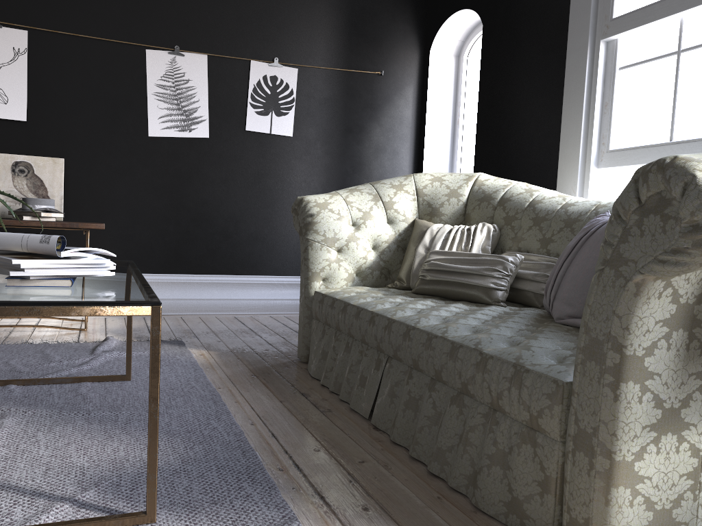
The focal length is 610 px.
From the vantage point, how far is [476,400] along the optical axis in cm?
184

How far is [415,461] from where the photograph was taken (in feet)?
6.68

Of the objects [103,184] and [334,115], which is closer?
[103,184]

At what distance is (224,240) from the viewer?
503 cm

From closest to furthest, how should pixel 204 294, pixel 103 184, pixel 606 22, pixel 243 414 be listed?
1. pixel 243 414
2. pixel 606 22
3. pixel 103 184
4. pixel 204 294

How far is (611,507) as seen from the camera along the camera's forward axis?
1343 mm

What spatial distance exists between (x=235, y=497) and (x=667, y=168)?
134 cm

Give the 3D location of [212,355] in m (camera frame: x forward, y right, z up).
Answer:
(3.50, -0.79, -0.46)

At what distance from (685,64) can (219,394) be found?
2772mm

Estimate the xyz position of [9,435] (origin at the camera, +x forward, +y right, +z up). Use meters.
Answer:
(2.07, -1.16, -0.54)

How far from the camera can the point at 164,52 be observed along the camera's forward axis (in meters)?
4.73

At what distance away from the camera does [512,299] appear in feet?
9.35

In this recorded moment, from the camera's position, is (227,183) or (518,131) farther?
(227,183)

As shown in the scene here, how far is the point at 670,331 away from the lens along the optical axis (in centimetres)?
133

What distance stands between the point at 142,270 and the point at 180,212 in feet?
1.79

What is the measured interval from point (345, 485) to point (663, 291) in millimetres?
1047

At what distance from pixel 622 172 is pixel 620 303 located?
279 centimetres

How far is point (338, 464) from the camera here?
6.48 feet

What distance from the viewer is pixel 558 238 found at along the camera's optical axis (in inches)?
114

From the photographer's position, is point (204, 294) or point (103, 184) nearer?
point (103, 184)

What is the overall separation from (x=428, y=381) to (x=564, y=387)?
674 mm

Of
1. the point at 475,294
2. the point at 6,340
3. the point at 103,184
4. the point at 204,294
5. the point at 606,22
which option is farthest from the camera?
the point at 204,294

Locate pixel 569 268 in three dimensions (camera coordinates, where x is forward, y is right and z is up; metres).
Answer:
(2.26, 0.81, 0.03)
